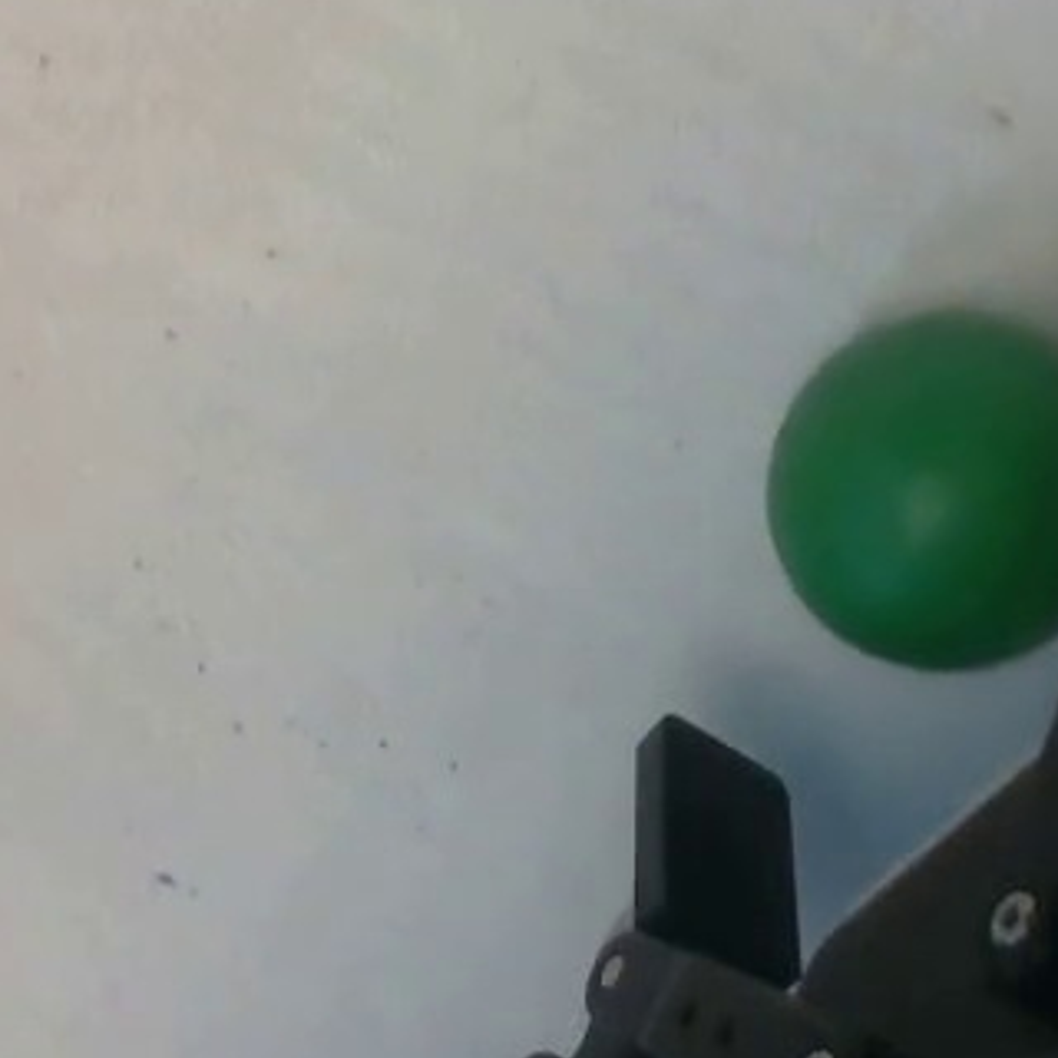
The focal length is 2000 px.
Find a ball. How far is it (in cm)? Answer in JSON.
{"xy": [947, 490], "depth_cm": 22.8}
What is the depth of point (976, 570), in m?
0.231
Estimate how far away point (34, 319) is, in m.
0.262
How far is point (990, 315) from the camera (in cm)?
25.4
